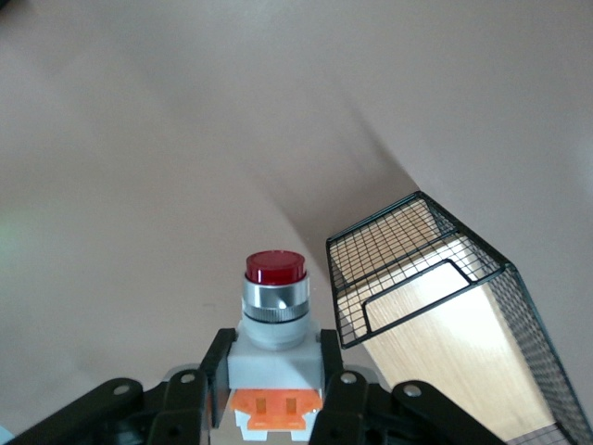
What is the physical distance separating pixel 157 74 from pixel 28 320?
1.556ft

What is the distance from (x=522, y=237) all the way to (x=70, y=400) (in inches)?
32.56

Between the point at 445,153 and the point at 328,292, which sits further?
the point at 328,292

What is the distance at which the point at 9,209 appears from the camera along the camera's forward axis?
1.790 feet

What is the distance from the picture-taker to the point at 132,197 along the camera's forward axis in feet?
1.744

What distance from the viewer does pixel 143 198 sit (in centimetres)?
53.2

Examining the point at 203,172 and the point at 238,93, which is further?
the point at 203,172

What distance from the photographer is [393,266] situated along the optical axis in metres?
0.384

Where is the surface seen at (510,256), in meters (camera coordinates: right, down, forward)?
(0.320, 0.045, 0.540)

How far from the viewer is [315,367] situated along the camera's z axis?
0.137 m

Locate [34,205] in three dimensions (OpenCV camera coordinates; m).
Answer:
(-0.403, -0.032, 0.542)

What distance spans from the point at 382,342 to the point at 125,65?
0.480 meters

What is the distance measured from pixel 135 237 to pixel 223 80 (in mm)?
272

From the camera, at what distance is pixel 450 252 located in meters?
0.354

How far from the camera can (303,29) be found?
453mm

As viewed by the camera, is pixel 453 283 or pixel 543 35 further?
pixel 543 35

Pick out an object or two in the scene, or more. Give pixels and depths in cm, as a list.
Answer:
- red button (275, 306): 13.4 cm

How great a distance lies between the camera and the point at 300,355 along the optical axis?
0.451ft
